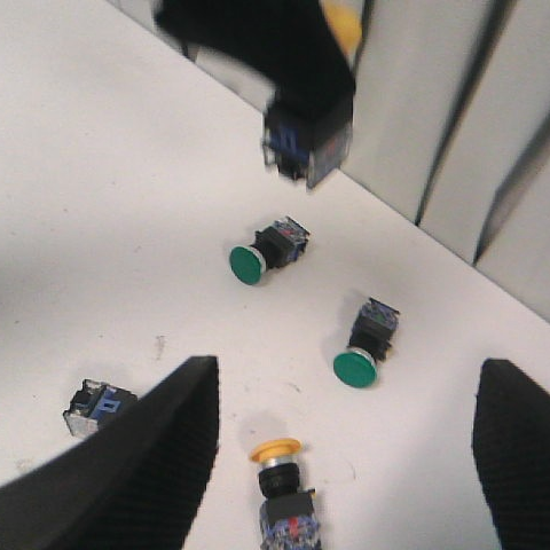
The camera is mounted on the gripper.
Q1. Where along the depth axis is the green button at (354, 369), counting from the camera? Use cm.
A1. 47.6 centimeters.

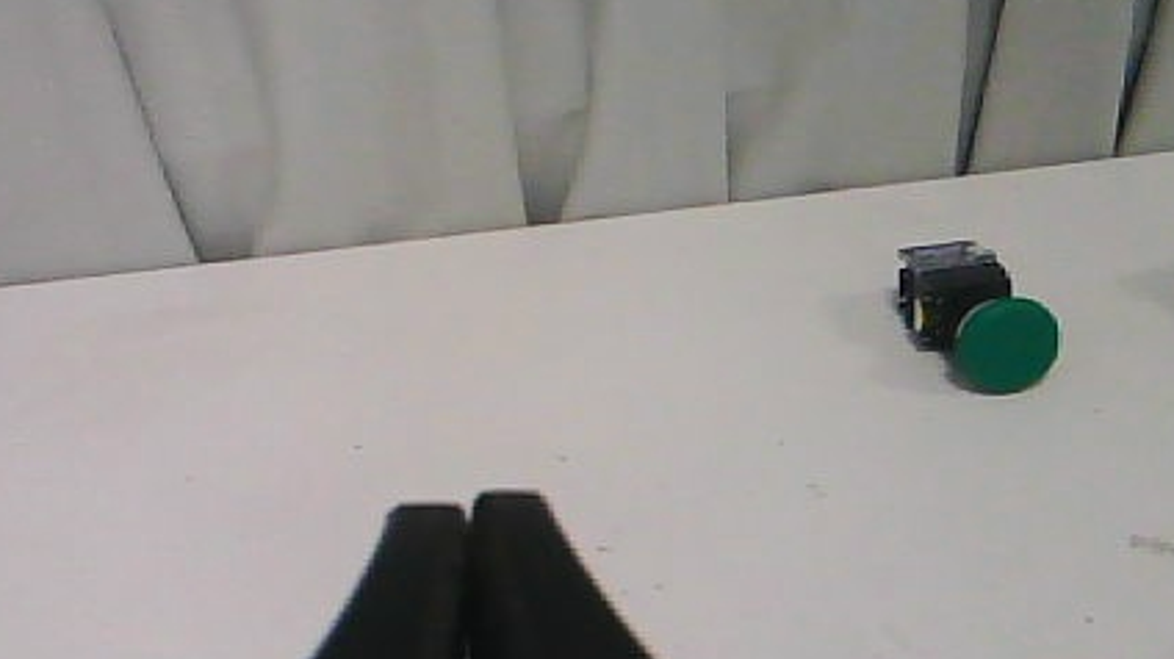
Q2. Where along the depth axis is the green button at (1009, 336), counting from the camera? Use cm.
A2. 50.5 centimeters.

